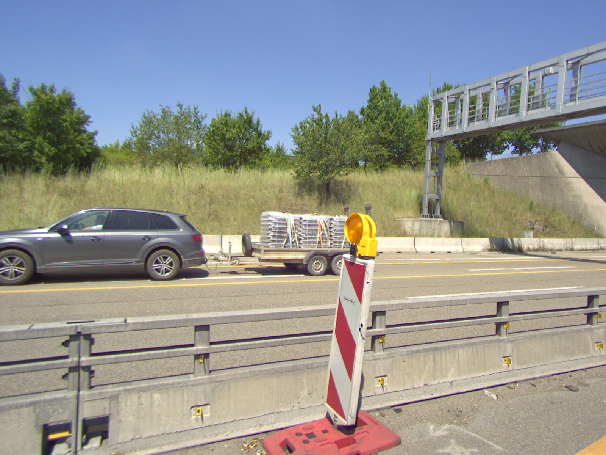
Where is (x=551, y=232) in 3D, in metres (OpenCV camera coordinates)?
(20.14, 0.38, 29.80)

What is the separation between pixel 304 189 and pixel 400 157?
14576 mm

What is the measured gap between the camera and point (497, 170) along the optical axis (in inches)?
1364

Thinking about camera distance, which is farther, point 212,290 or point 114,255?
point 114,255

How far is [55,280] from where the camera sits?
8326 millimetres

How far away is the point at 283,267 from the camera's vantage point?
11683 millimetres

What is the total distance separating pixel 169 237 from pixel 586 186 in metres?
37.2

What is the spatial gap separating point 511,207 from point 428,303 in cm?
2791

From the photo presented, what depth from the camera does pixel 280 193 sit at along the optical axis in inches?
940

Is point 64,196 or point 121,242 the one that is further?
point 64,196

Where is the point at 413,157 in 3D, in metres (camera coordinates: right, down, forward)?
(10.59, -6.46, 35.60)

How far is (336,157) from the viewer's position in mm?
24459

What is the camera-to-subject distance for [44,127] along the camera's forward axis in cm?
1996

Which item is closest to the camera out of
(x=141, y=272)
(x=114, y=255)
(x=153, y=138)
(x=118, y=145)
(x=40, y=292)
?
(x=40, y=292)

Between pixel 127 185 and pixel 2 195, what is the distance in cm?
544

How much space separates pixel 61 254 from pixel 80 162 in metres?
32.6

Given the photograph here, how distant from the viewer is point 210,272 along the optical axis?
9617mm

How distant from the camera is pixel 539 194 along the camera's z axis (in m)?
33.1

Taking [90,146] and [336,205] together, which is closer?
[336,205]

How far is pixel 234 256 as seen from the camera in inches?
391

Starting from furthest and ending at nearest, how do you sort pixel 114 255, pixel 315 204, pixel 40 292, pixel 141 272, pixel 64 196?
pixel 315 204
pixel 64 196
pixel 141 272
pixel 114 255
pixel 40 292

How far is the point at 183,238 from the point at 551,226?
3128 centimetres

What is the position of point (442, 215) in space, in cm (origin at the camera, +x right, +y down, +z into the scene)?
(1017, -85, 2703)
